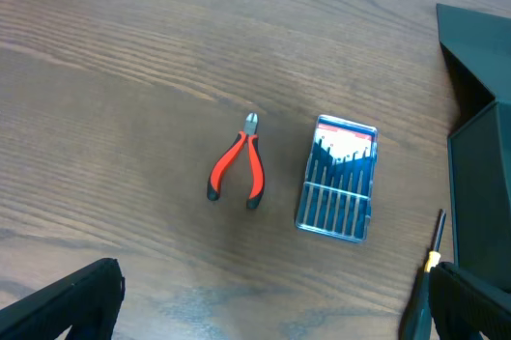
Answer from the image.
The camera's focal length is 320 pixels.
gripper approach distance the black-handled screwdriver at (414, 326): 12.1 centimetres.
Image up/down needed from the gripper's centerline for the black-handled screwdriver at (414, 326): Down.
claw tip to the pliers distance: 25.8 centimetres.
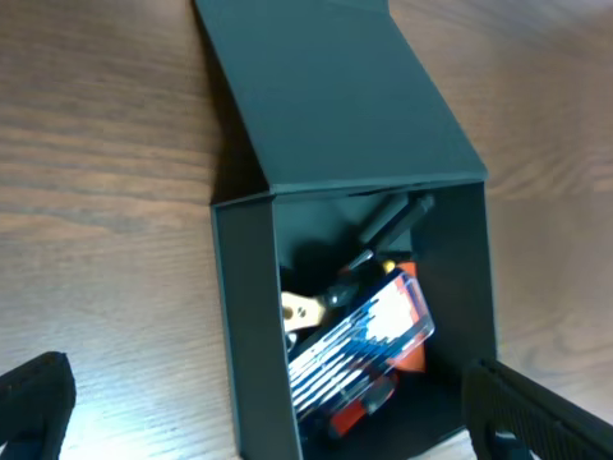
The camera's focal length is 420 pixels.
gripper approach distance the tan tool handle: 15.6 centimetres.
